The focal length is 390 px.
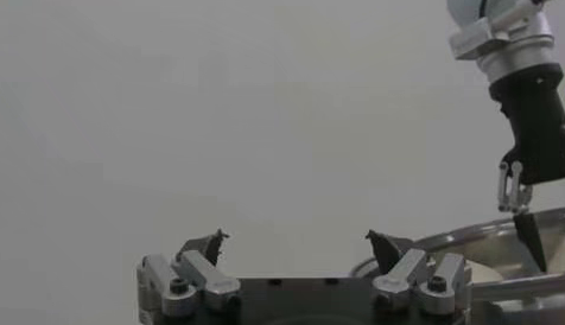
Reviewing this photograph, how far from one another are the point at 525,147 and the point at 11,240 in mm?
729

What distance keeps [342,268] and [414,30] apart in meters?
0.47

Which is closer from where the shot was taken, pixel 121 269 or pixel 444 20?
pixel 121 269

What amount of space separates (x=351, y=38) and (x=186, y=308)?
2.233 feet

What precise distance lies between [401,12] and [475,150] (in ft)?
0.99

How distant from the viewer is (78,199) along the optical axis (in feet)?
2.11

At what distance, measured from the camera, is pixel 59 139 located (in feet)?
2.12

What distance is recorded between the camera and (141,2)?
0.69 metres

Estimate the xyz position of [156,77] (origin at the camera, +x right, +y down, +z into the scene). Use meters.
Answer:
(-0.222, -0.149, 0.679)

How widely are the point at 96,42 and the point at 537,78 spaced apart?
25.77 inches

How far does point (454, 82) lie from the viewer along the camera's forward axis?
0.76 metres

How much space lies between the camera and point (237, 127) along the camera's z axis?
2.270 feet

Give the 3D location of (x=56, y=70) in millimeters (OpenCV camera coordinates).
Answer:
(-388, -158, 655)

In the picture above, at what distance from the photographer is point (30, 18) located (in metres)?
0.66

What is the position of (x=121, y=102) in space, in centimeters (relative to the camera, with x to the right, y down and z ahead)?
(-27.8, -10.3, 66.6)

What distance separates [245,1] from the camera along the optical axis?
0.71 m

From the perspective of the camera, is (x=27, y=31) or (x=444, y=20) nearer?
(x=27, y=31)

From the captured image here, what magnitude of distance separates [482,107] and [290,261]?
18.77 inches

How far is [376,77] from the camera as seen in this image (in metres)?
0.74

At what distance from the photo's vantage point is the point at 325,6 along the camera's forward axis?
2.413 ft
